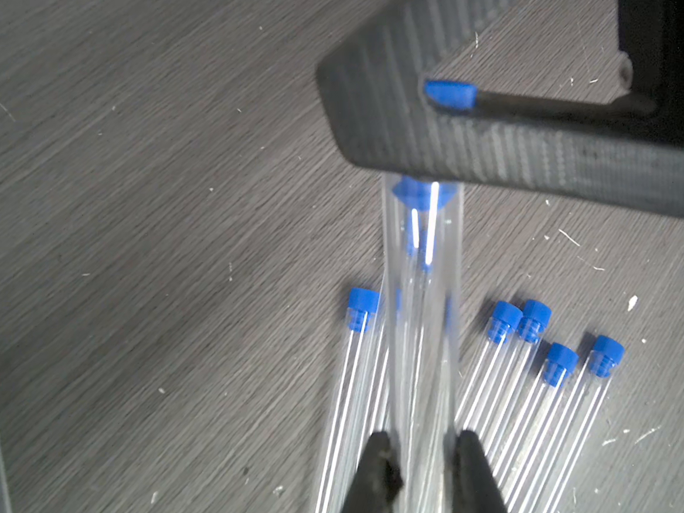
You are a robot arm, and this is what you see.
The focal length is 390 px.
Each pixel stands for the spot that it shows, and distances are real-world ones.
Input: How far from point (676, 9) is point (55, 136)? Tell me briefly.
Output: Between point (55, 136) and point (676, 9), the distance is 25.6 cm.
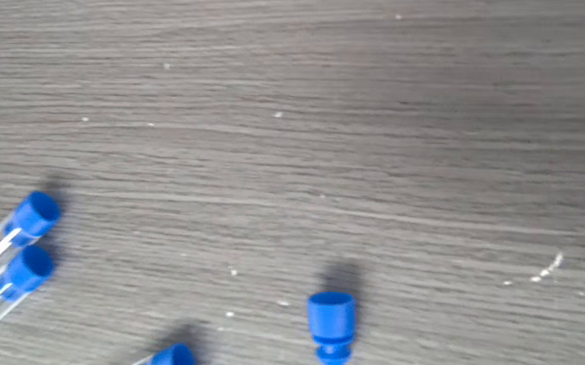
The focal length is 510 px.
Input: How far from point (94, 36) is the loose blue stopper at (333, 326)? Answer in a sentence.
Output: Between the loose blue stopper at (333, 326) and point (94, 36), the distance is 16.0 cm.
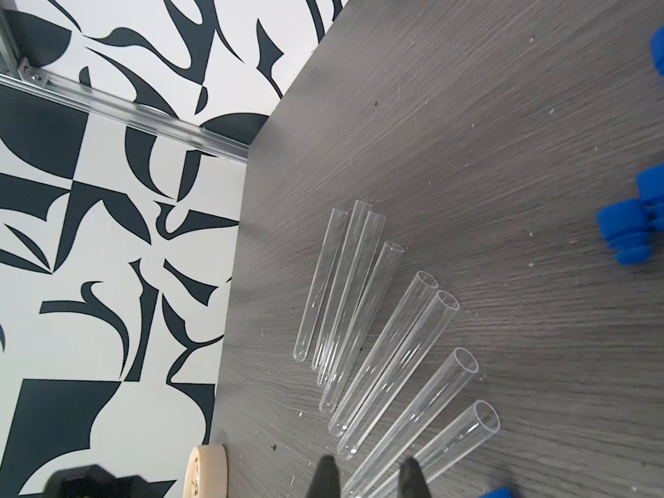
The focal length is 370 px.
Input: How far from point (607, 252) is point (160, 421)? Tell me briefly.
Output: Between point (160, 421) and point (607, 252), the distance is 76.8 cm.
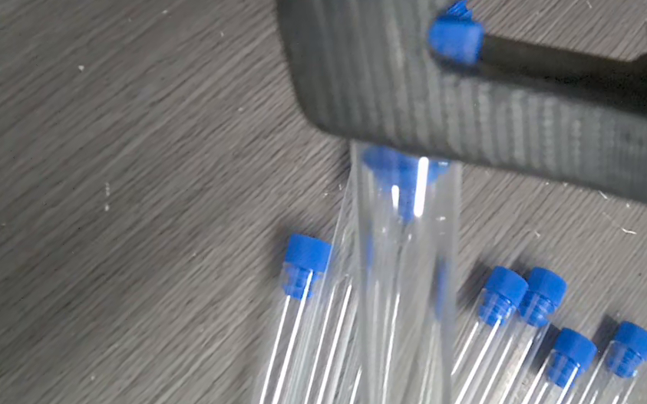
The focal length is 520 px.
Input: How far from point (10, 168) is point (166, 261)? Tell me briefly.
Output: Between point (166, 261) and point (10, 168), the distance is 5.5 cm.
